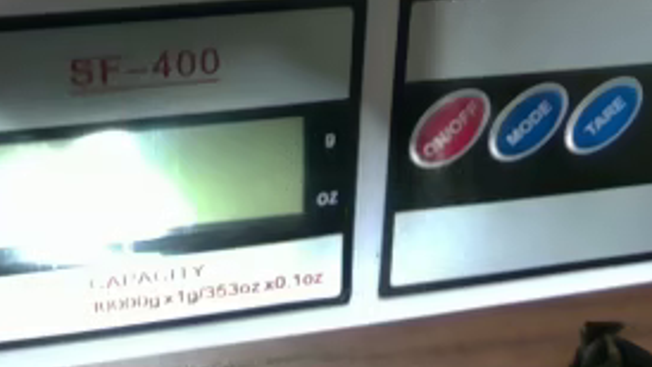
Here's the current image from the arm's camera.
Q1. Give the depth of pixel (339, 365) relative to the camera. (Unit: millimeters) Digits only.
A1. 165

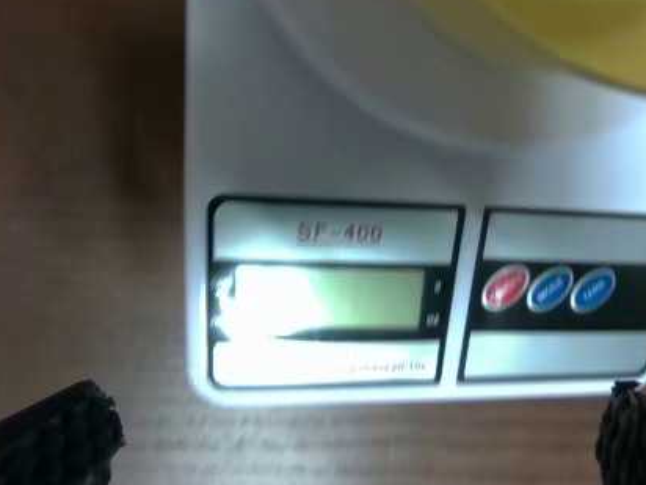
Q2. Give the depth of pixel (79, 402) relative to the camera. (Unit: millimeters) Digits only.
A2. 89

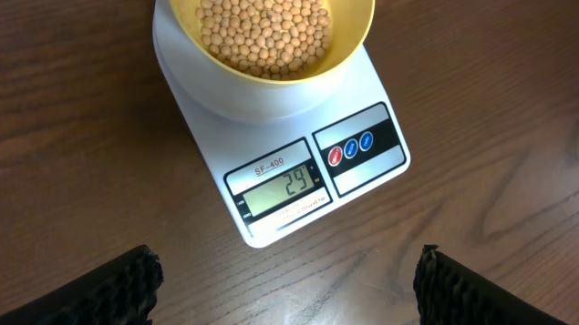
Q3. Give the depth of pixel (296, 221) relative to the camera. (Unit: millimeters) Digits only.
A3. 226

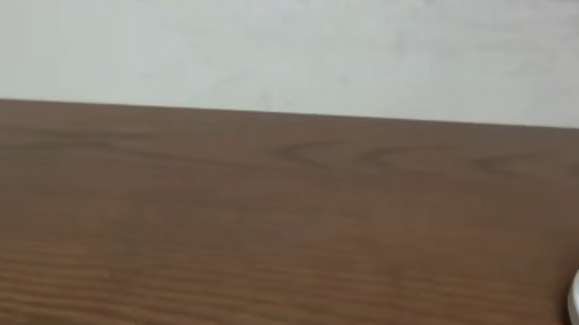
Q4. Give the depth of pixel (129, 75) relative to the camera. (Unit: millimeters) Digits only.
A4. 606

